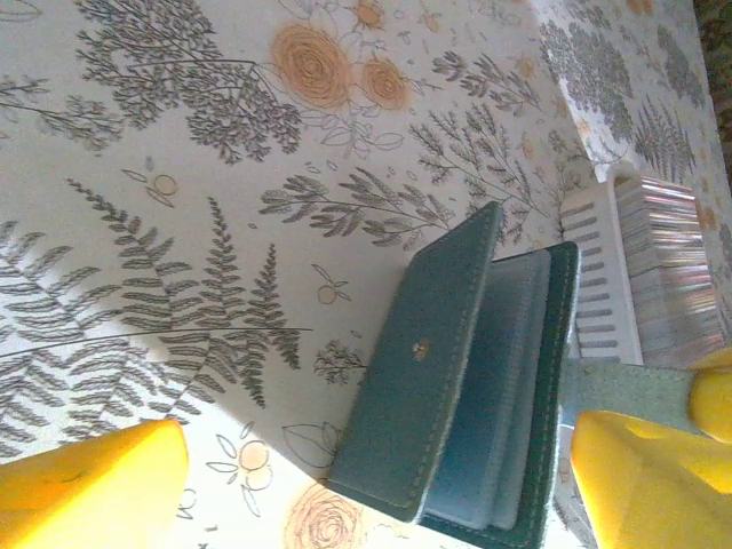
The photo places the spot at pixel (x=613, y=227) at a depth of 26.4 cm.
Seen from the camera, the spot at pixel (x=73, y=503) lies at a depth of 6.2 cm.
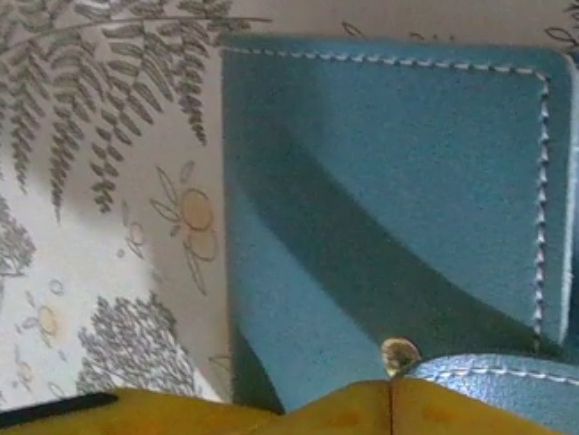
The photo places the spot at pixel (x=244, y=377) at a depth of 14.8 cm.
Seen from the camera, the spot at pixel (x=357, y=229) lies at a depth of 11.5 cm.
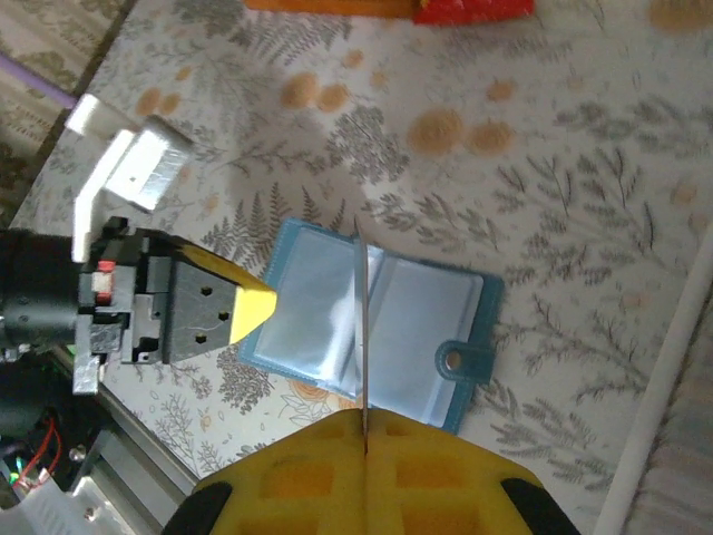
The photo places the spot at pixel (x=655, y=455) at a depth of 17.5 cm.
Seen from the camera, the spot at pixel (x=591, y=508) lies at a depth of 21.8 cm.
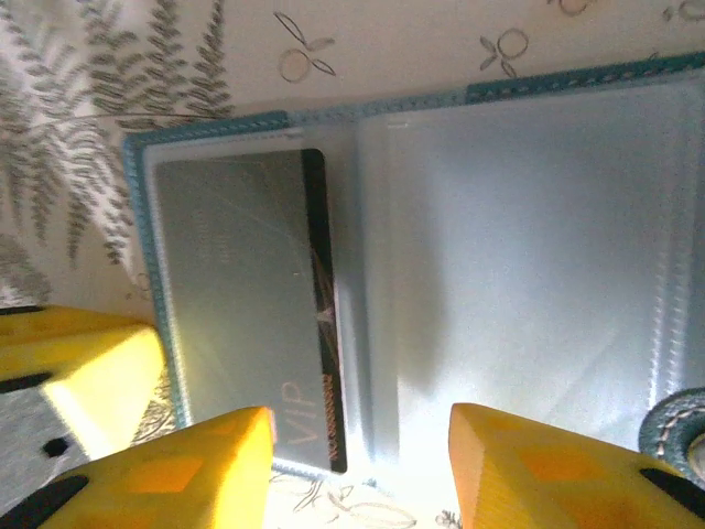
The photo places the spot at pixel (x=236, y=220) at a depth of 11.9 cm.
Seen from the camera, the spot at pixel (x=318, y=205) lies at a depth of 10.7 cm.
